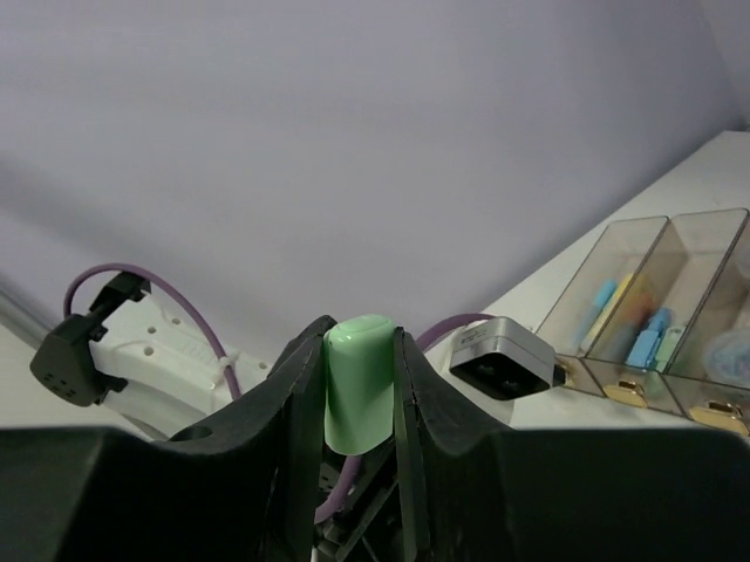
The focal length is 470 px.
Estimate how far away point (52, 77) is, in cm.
55.8
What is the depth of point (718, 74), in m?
0.684
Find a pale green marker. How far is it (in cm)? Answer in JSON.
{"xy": [360, 342], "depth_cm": 13.3}
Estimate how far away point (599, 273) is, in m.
0.588
